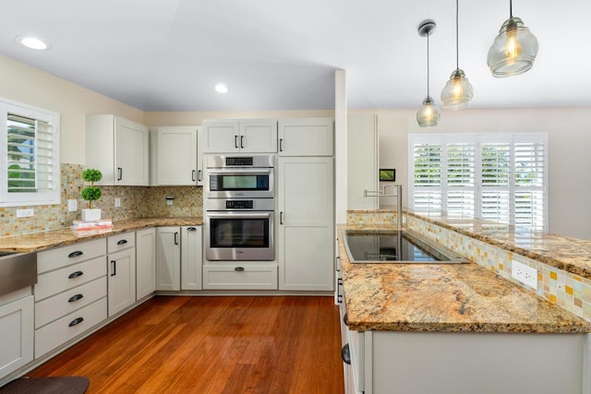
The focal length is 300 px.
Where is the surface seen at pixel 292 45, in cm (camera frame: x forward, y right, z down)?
(247, -3, -124)

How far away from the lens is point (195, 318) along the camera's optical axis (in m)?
2.85

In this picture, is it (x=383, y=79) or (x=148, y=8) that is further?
(x=383, y=79)

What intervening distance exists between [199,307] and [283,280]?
0.93 m

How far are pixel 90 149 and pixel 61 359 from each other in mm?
1981

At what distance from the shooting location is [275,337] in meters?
2.46

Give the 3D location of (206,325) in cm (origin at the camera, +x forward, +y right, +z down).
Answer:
(271, -80, 116)

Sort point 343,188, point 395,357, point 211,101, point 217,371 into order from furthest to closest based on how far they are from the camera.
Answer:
point 211,101
point 343,188
point 217,371
point 395,357

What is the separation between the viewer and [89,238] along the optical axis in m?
2.40

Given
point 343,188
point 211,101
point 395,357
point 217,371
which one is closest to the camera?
point 395,357

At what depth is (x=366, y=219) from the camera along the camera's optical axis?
3018mm

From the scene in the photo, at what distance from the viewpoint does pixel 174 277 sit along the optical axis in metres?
3.42

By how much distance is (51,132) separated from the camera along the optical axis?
275 cm

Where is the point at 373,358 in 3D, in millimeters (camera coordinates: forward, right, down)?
(815, 211, 438)

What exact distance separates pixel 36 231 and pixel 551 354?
3415 mm

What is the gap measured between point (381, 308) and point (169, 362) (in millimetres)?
1888

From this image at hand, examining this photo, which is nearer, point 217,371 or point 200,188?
point 217,371

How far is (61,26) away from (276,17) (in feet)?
5.02

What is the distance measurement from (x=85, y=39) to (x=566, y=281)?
3.15 meters

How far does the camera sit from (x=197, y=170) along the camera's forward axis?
11.8 feet

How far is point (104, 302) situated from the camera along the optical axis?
8.58 feet

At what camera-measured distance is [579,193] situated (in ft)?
13.2

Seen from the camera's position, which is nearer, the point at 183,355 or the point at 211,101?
the point at 183,355
